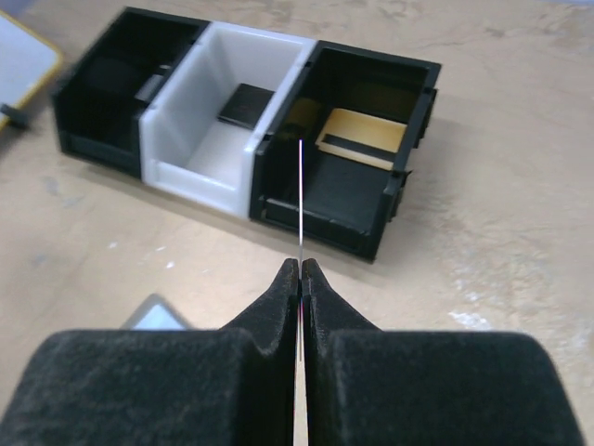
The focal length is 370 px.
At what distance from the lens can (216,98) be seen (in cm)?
41.0

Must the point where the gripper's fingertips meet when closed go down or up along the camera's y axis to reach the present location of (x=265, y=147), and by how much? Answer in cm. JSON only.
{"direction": "up", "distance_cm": 8.3}

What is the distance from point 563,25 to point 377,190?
0.313 m

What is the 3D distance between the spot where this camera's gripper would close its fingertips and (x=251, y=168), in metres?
0.178

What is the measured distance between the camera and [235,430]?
0.034m

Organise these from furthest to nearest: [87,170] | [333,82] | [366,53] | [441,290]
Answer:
[87,170] → [333,82] → [366,53] → [441,290]

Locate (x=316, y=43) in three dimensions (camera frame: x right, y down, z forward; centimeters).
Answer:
(1.3, -17.8, 34.9)

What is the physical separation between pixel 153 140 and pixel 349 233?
0.205m

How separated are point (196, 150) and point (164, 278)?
0.147 metres

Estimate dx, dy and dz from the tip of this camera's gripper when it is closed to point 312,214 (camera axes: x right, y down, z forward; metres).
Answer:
(0.009, -0.028, 0.161)

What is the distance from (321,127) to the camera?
39.4 centimetres

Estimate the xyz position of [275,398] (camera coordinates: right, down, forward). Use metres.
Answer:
(-0.004, 0.026, 0.055)

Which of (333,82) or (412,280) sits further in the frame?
(333,82)

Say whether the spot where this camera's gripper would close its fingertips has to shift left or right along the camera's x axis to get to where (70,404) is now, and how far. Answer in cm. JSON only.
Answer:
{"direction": "left", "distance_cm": 1.9}

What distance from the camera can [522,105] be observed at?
0.383 metres

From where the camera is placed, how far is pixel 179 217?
380 millimetres

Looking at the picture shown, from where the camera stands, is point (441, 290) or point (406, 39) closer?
point (441, 290)

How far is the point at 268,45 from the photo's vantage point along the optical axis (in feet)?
1.228

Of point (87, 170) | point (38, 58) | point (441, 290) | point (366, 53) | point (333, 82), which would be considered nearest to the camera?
point (441, 290)

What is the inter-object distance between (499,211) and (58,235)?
17.80 inches

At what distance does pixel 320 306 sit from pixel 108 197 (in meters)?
0.385

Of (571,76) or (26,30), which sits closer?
(571,76)

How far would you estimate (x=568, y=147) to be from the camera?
356mm

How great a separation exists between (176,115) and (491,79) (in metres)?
0.344

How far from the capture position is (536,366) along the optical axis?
3.2cm

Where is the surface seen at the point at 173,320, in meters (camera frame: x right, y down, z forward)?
(-0.120, 0.085, 0.334)

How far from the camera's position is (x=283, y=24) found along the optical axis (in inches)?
19.20
